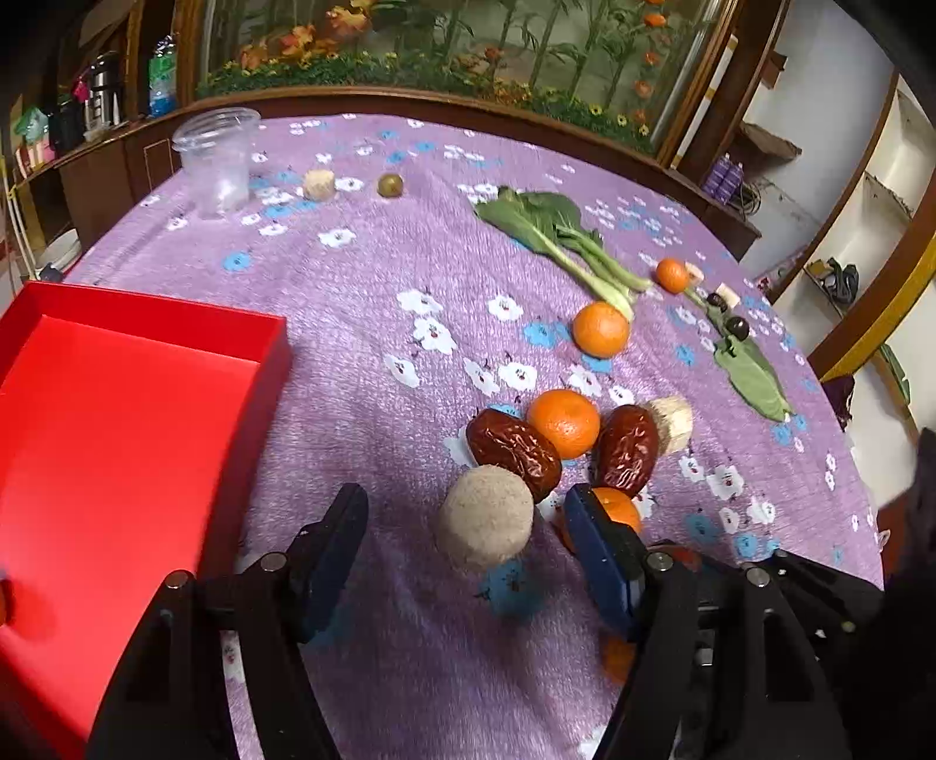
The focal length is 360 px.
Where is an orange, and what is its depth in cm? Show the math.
Location: (564, 422)
Endpoints: (543, 392), (592, 447)
Size in pixels = √((592 − 543)² + (447 − 392)²) = 74 px
Actual size ≈ 3.4 cm
Depth = focal length × actual size ÷ size in pixels = 360 × 3.4 ÷ 74 = 16.5 cm
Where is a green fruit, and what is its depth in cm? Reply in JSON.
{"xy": [391, 185], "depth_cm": 27.2}
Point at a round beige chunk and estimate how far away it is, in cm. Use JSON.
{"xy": [485, 517], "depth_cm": 11.3}
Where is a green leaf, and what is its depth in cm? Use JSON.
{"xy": [752, 375], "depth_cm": 25.5}
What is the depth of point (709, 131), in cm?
95.3
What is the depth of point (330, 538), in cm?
8.4
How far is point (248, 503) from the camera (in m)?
0.120
